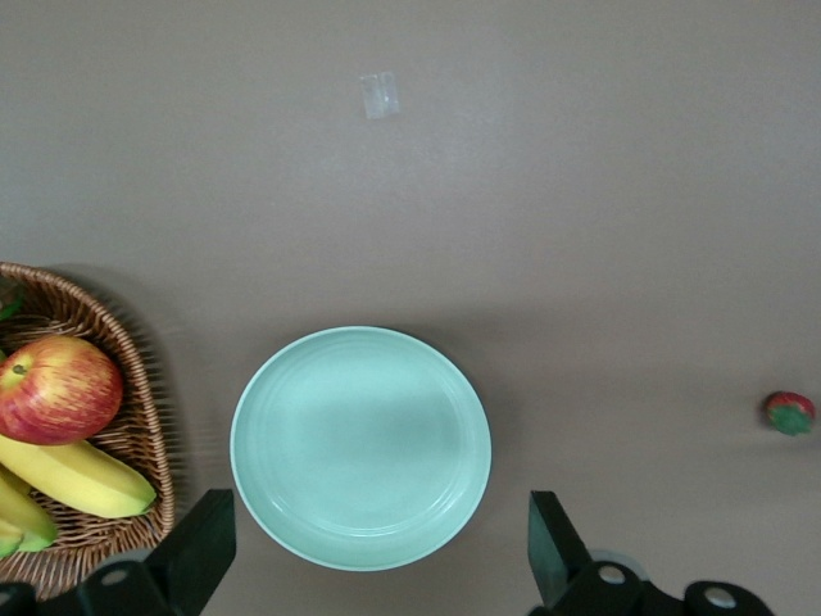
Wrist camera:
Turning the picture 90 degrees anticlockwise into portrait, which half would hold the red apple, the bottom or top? bottom
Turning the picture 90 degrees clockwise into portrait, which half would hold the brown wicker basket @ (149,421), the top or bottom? top
